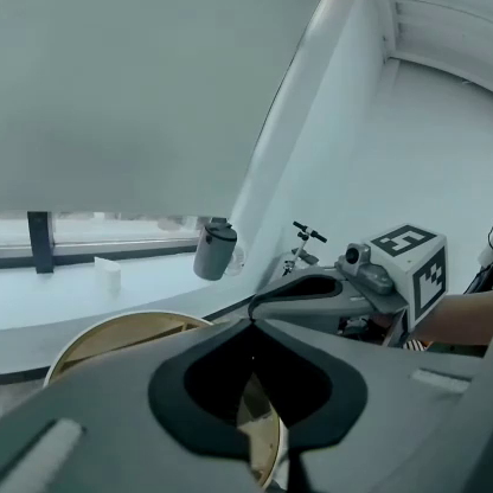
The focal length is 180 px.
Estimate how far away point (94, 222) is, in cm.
76.2
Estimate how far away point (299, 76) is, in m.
0.807
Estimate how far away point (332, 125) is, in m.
1.035
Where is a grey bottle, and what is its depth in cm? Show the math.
Pixel: (213, 248)
Edge pixels: (198, 246), (232, 254)
Span in pixels = sqrt((232 - 198)**2 + (254 - 246)**2) = 35 px
Real span ~ 18.1 cm
Distance from the camera = focal length * real span / span in pixels = 180 * 18.1 / 35 = 93.1 cm
